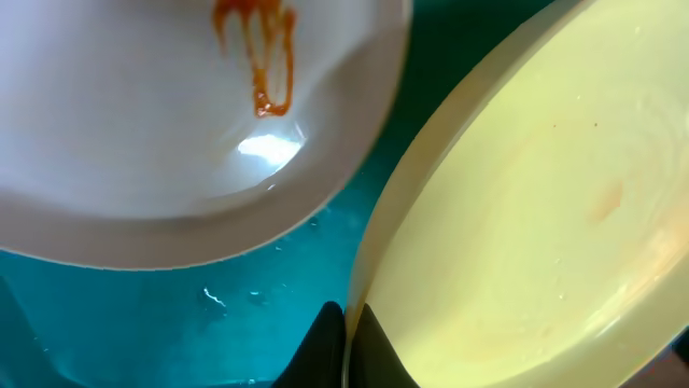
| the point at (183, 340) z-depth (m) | 0.20 |
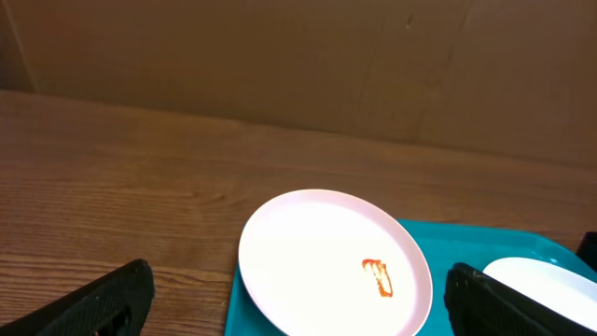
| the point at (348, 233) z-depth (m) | 0.34 |
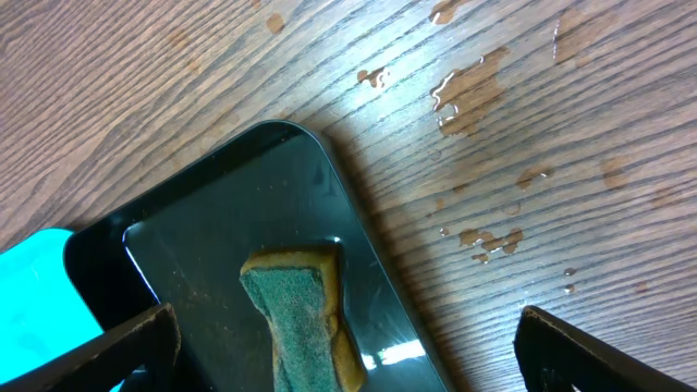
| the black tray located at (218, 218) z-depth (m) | 0.22 |
